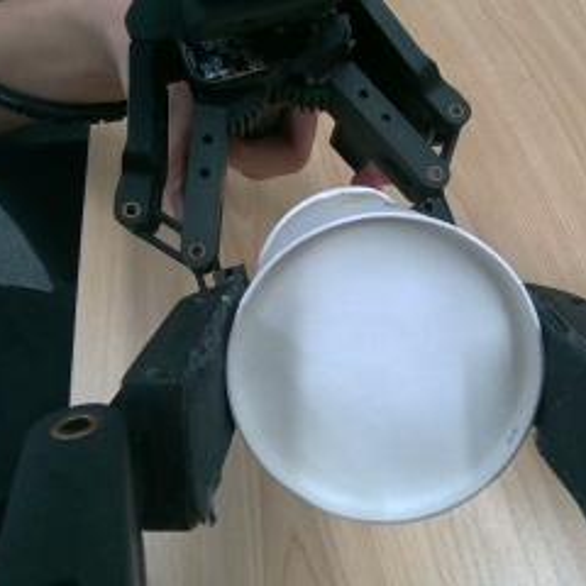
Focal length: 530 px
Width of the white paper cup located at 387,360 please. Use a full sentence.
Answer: From the image, the width of the white paper cup located at 387,360 is estimated at 52 millimetres.
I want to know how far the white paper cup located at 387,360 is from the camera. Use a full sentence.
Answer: From where the picture was taken, the white paper cup located at 387,360 is about 89 millimetres away.
